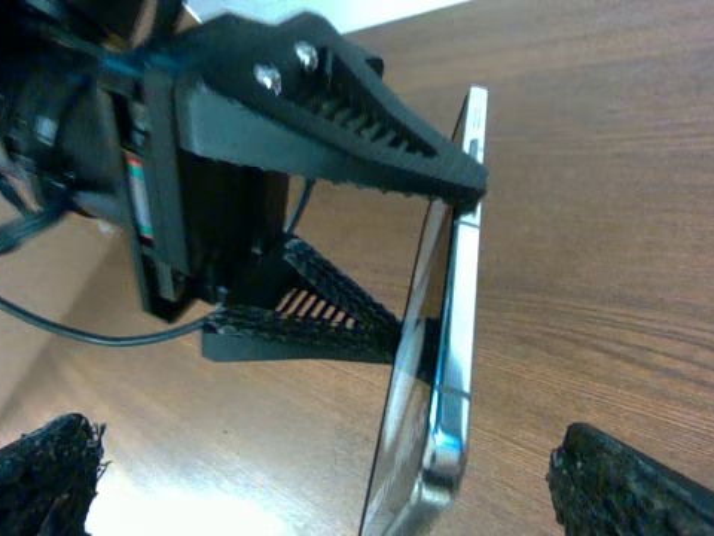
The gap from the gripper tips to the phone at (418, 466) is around 2.0 cm.
